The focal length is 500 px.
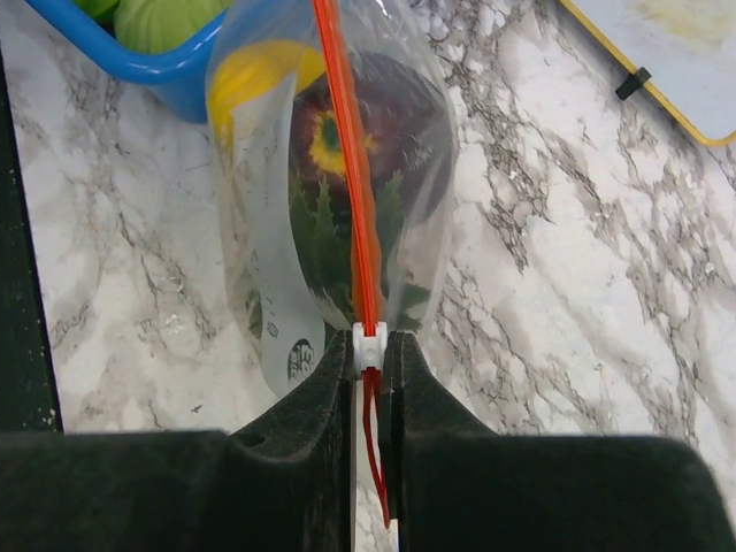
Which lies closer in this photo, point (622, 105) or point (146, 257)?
point (146, 257)

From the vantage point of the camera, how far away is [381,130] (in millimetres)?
171

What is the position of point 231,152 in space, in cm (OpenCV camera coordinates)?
(-5.7, -5.2, 21.3)

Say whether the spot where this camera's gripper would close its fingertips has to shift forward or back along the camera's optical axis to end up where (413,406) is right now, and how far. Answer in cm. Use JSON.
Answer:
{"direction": "back", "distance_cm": 6.2}

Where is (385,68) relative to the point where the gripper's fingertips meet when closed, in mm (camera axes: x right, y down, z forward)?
(4, -95, 32)

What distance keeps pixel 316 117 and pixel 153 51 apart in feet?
0.828

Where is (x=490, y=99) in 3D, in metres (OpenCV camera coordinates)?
(0.115, -0.165, 0.460)

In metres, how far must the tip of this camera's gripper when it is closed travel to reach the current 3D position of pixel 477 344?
0.278

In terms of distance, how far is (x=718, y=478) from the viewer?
1.316 feet

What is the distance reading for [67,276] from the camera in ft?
1.301

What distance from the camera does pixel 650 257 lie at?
0.440 m

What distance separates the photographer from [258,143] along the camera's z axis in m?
0.195

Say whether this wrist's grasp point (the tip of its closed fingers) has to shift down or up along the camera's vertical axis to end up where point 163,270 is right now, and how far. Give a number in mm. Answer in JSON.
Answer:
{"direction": "up", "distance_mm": 23}

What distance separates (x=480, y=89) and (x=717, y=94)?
21.1 cm

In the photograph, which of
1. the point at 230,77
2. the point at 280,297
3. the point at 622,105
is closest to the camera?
the point at 280,297

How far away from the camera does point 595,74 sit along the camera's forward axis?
1.564 ft

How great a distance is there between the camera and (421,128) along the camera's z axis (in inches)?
7.36

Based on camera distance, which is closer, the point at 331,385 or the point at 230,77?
the point at 331,385

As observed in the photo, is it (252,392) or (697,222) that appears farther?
(697,222)

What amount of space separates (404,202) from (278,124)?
0.055 meters

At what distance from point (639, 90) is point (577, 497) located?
55.3cm

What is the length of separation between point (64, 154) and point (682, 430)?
0.565 m

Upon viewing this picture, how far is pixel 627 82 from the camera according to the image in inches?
17.84

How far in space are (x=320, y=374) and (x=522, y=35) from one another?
1.579ft

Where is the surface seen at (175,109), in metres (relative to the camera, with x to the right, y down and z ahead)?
(-0.151, -0.131, 0.402)

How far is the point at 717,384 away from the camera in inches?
16.50

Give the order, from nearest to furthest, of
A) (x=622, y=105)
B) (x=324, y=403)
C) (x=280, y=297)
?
1. (x=324, y=403)
2. (x=280, y=297)
3. (x=622, y=105)
